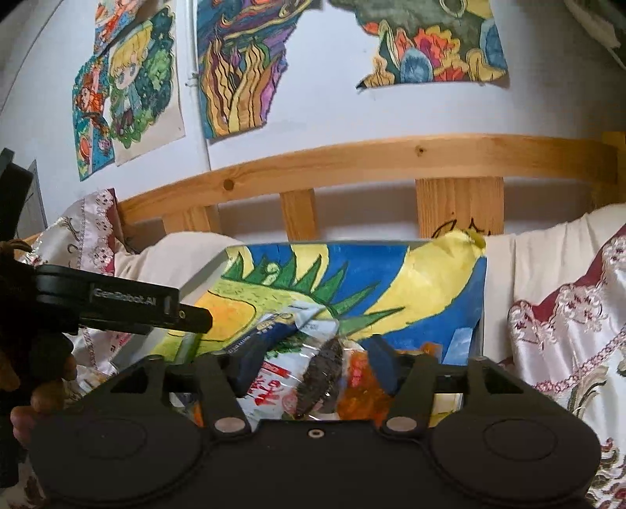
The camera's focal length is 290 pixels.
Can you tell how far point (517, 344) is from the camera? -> Roughly 15.3 cm from the viewpoint.
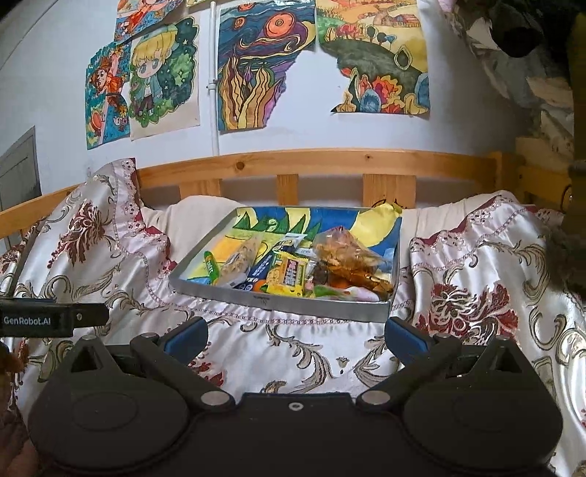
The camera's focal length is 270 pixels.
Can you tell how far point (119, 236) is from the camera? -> Roughly 49.9 cm from the viewpoint.
